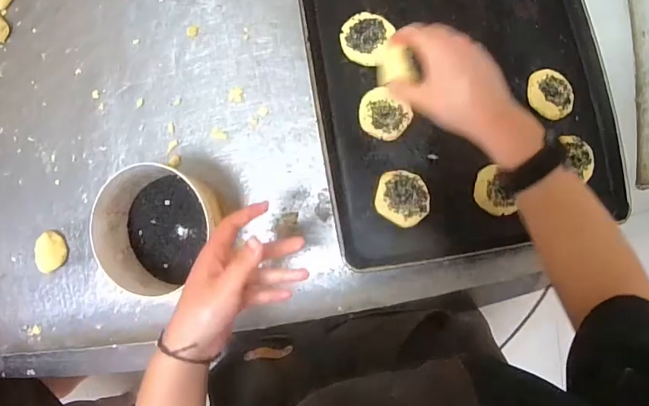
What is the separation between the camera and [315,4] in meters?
0.598

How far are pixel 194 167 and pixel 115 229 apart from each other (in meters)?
0.133

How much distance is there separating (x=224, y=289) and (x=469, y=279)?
32.4 centimetres

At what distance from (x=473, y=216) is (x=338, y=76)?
24.6cm

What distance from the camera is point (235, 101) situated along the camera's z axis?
0.601 m

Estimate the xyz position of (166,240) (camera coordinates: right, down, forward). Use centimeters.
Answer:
(-20.4, 4.8, 58.2)

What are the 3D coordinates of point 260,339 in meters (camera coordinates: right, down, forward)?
(-0.072, 0.154, 0.510)

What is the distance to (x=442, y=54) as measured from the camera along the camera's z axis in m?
0.398

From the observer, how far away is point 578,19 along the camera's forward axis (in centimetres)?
57.0

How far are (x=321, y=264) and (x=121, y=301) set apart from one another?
289 mm

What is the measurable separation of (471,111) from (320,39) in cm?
28.3

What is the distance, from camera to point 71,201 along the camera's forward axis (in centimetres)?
61.2

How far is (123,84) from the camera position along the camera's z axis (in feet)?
2.013

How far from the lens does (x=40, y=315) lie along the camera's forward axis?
2.018ft

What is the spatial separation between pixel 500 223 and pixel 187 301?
1.286 ft

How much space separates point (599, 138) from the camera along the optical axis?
0.566 meters

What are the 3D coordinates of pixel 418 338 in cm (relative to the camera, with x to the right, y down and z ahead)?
(9.0, 12.9, 43.0)

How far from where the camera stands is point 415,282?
22.35 inches
